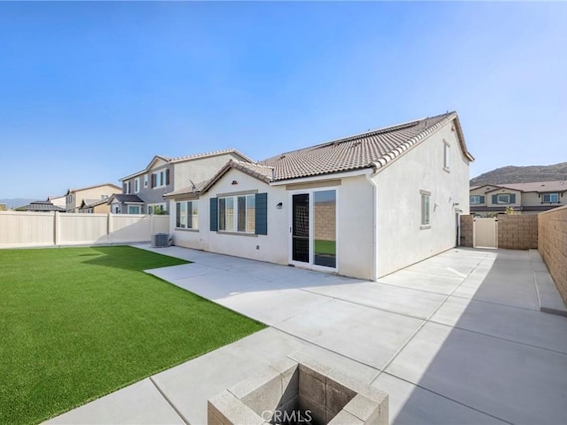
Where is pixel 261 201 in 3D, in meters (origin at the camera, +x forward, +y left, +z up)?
(10.65, 0.92, 0.45)

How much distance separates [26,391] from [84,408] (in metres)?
0.76

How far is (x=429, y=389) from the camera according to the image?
2.86 metres

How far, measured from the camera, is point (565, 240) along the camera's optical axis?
5.81 meters

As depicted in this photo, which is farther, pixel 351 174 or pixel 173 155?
pixel 173 155

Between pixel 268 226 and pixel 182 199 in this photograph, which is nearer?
pixel 268 226

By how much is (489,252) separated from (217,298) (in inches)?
553

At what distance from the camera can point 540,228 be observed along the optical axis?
41.7 ft

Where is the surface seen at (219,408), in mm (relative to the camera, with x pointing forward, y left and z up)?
(1658, 407, -1237)

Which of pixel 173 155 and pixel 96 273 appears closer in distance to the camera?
pixel 96 273

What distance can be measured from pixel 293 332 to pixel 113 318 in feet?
10.6

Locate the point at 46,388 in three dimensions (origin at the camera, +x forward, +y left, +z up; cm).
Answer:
(262, 246, -182)

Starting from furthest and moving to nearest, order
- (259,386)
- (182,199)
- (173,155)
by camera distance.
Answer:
(173,155), (182,199), (259,386)

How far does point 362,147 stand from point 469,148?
11197 millimetres

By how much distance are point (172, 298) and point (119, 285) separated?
2.17 metres

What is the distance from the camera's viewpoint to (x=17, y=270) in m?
8.41

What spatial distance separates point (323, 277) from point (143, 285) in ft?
16.4

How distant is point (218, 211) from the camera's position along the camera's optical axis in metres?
12.8

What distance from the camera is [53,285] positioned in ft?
21.9

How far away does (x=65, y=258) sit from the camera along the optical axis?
11.1 metres

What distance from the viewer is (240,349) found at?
3.61 m

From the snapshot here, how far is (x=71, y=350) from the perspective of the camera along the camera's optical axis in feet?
11.2

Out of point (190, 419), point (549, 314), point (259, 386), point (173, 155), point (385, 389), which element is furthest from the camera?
point (173, 155)
